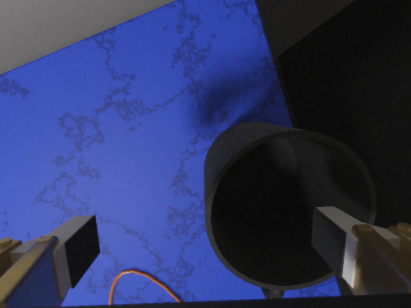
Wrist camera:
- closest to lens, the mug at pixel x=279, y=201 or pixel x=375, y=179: The mug at pixel x=279, y=201
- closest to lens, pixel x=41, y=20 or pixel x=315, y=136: Pixel x=315, y=136
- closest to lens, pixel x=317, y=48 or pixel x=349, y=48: Pixel x=349, y=48
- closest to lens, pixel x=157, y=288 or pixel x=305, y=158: Pixel x=305, y=158
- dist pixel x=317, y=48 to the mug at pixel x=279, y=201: 66 cm
